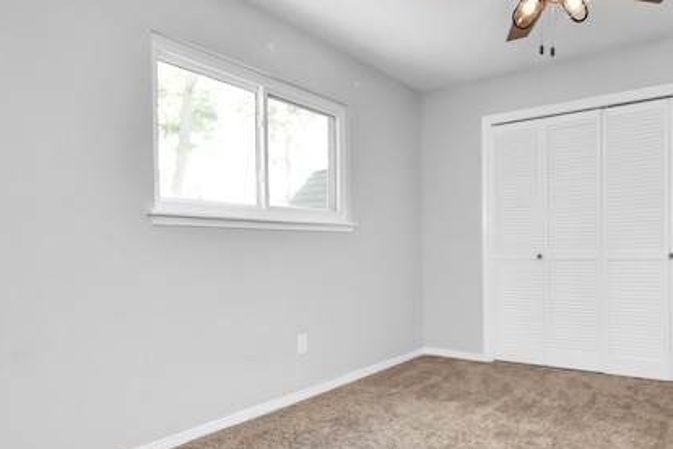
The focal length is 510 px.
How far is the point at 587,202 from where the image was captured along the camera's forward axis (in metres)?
3.72

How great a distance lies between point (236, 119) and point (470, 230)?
2229 millimetres

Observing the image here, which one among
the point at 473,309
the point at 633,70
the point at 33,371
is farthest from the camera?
the point at 473,309

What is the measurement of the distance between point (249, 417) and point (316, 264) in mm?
1038

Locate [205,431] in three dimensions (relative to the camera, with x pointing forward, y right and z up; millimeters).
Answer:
(2639, -667, -1071)

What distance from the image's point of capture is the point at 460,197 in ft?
14.2

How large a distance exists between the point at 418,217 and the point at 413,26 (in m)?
1.75

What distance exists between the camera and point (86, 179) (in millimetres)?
2267

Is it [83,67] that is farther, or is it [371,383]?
[371,383]

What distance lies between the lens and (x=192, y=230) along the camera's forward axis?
265 centimetres

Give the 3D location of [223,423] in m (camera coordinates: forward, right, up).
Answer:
(2.73, -0.60, -1.07)

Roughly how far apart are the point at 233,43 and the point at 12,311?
1747mm

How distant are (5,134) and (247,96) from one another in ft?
4.37

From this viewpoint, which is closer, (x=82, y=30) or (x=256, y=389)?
(x=82, y=30)

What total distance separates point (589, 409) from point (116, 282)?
263cm

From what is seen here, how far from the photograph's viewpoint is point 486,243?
164 inches

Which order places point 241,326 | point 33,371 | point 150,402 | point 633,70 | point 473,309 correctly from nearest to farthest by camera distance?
point 33,371, point 150,402, point 241,326, point 633,70, point 473,309

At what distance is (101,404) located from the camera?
225 centimetres

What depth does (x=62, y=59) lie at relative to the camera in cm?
221

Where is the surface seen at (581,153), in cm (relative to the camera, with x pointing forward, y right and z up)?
(376, 187, 54)

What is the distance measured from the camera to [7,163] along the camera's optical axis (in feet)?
6.67

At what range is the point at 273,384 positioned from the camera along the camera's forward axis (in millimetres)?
3049

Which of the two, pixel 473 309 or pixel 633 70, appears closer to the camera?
pixel 633 70
